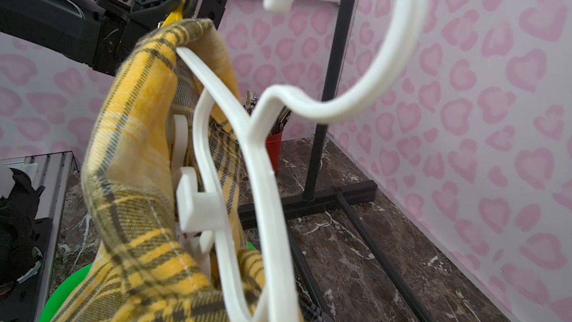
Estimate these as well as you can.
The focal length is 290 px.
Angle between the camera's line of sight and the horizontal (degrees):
35
